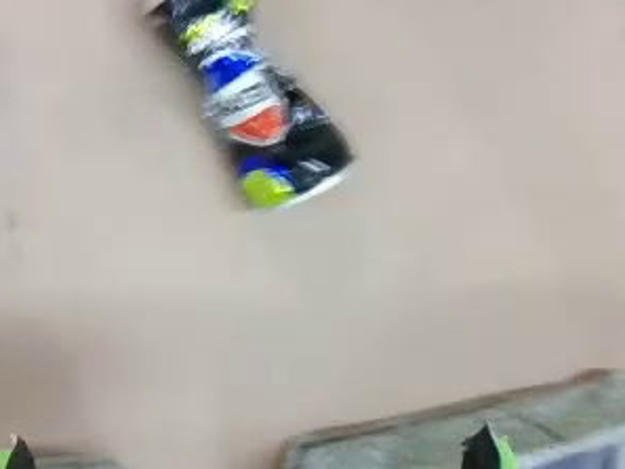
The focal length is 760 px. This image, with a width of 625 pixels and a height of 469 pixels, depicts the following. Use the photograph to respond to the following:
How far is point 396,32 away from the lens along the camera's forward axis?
41.0 centimetres

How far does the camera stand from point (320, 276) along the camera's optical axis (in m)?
0.384

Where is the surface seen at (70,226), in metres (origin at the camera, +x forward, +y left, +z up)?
(0.329, 0.108, 0.004)

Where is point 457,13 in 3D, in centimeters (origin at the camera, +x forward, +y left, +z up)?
(43.0, -8.7, 12.8)

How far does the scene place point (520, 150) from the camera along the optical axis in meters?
0.447

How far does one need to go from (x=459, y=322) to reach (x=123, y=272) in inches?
7.51

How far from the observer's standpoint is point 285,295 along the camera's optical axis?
0.375 metres

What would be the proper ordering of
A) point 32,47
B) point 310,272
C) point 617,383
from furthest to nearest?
point 617,383, point 310,272, point 32,47

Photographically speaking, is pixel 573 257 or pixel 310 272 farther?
pixel 573 257

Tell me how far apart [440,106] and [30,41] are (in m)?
0.223

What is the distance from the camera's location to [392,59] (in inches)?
16.06

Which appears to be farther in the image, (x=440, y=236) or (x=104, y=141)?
(x=440, y=236)

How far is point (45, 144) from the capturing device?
0.325 m

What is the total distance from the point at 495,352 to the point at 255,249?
161 millimetres

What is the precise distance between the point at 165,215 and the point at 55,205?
51 millimetres

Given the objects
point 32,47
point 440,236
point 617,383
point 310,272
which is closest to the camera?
point 32,47

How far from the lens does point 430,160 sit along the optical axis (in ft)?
1.364

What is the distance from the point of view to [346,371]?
389mm

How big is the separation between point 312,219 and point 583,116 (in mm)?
211

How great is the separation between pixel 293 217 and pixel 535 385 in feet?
0.622

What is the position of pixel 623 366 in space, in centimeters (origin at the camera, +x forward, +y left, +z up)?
(48.4, -21.3, -8.7)

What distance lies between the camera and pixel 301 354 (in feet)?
1.240

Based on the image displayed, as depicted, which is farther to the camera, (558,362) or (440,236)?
(558,362)
